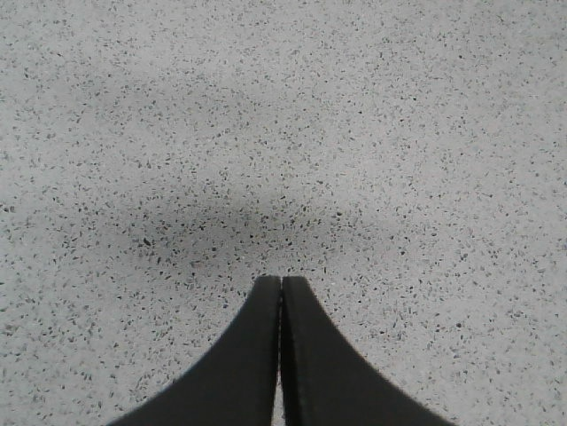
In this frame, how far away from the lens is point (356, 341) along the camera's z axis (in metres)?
0.254

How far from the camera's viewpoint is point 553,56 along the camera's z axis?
0.328m

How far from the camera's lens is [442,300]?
0.264m

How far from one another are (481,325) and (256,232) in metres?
0.145

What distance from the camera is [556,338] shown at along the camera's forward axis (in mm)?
262

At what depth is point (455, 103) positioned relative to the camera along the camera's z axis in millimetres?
309

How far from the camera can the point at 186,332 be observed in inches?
9.80

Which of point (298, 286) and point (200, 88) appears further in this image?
point (200, 88)

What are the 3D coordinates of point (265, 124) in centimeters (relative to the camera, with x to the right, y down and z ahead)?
(-1.0, -5.2, 29.3)

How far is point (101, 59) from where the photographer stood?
0.985 feet

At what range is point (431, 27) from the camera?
32.7 centimetres

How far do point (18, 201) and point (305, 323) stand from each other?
0.243m

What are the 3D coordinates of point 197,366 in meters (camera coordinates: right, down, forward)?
(-0.014, 0.027, 0.072)

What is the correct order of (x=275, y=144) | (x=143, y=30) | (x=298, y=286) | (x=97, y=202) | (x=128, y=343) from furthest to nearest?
(x=143, y=30), (x=275, y=144), (x=97, y=202), (x=128, y=343), (x=298, y=286)

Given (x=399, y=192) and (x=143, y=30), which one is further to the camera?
(x=143, y=30)

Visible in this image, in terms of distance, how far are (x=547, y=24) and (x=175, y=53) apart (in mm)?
281

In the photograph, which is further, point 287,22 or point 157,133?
point 287,22

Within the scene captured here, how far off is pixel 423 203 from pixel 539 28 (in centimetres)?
17.7

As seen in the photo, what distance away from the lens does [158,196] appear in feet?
0.896

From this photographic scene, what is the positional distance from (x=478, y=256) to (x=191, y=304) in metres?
0.179

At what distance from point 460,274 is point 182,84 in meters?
0.218

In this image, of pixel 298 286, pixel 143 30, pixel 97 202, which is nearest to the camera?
pixel 298 286

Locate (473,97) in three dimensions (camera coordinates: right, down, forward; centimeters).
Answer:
(13.7, -7.5, 31.1)
